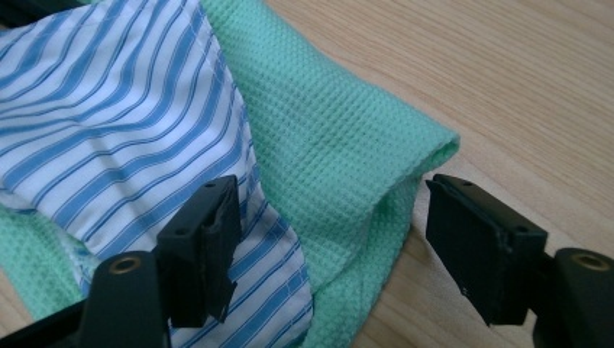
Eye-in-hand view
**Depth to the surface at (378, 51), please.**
13.6 cm

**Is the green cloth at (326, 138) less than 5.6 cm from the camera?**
no

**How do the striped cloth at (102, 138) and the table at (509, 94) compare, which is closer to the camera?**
the striped cloth

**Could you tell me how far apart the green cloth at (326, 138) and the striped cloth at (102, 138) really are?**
6.6 cm

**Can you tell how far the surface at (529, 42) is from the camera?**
13.7 cm

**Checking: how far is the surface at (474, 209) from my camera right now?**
7.0 cm

